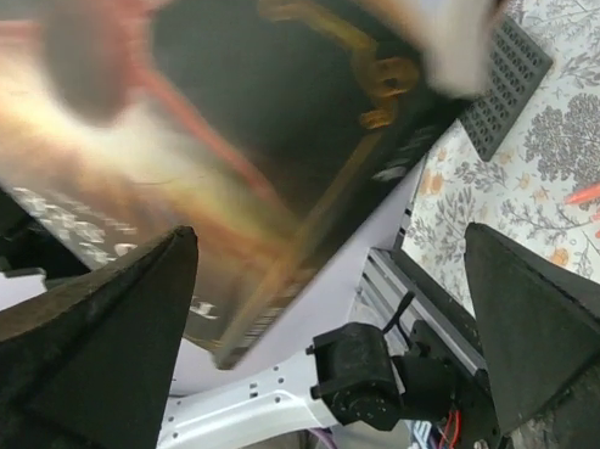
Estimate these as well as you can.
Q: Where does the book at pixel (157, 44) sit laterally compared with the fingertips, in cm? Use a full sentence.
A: Measured left/right from the fingertips, the book at pixel (157, 44) sits 4.0 cm to the left.
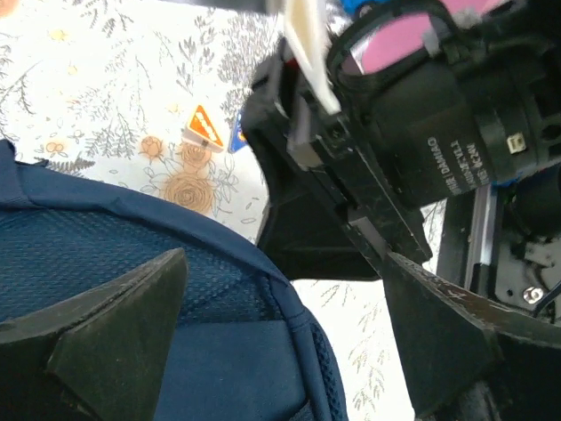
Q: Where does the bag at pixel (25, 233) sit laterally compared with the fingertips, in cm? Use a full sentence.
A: Measured left/right from the fingertips, the bag at pixel (25, 233) sits 13.4 cm to the left.
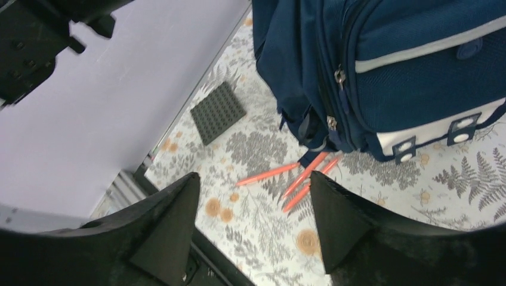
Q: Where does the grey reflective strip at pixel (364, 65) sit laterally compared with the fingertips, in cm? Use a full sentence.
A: Measured left/right from the fingertips, the grey reflective strip at pixel (364, 65) sits 7.6 cm to the right.
